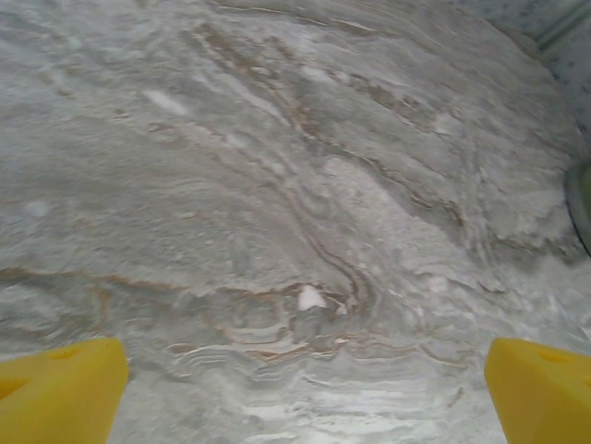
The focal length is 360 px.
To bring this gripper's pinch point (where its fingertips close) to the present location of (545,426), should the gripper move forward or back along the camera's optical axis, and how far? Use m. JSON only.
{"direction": "back", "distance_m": 0.021}

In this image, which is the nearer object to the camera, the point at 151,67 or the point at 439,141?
the point at 151,67

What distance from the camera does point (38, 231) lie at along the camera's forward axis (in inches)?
7.90

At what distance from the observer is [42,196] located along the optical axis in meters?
0.208

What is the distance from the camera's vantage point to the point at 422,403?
0.896 ft

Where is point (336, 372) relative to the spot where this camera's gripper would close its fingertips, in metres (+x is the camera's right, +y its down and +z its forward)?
(0.024, 0.069, 0.158)

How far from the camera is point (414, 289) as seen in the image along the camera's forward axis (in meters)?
0.310

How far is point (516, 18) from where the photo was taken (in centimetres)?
65.1

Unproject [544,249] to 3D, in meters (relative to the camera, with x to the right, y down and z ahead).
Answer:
(0.290, 0.032, 0.425)

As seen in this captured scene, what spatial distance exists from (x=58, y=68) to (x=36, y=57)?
0.044ft

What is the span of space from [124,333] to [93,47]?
7.92 inches

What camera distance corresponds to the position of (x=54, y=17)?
251 mm

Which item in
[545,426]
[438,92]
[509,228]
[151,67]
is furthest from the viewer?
[438,92]

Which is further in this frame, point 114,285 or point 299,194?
point 299,194

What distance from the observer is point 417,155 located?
0.380 meters

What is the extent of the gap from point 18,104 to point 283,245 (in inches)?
7.48

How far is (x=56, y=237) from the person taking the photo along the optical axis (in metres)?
0.204

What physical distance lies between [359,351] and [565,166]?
47.5 centimetres

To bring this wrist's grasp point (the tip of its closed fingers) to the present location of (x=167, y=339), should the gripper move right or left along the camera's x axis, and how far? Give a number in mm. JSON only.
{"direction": "left", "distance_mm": 79}

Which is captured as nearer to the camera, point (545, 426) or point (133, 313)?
point (545, 426)

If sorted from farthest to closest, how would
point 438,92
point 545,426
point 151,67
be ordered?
point 438,92
point 151,67
point 545,426

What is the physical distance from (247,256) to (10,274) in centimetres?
13.3

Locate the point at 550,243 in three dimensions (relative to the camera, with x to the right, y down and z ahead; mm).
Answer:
(305, 26, 437)

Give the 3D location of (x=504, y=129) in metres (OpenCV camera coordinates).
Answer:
(0.277, -0.127, 0.487)

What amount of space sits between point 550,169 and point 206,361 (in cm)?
52.7

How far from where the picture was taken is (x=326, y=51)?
37.4 centimetres

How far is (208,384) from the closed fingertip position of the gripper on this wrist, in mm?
144
